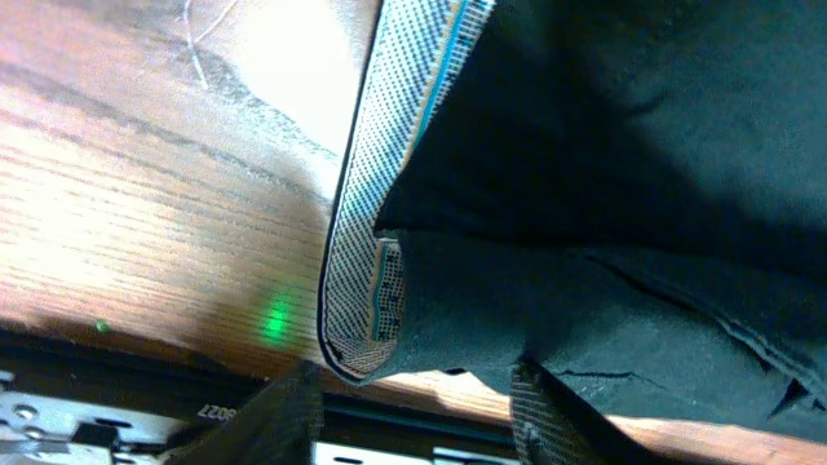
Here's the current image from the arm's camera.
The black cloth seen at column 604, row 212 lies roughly 10.2 centimetres from the fingertips.
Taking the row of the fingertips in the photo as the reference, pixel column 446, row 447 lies below it.
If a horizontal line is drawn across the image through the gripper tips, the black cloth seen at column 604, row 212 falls above it.
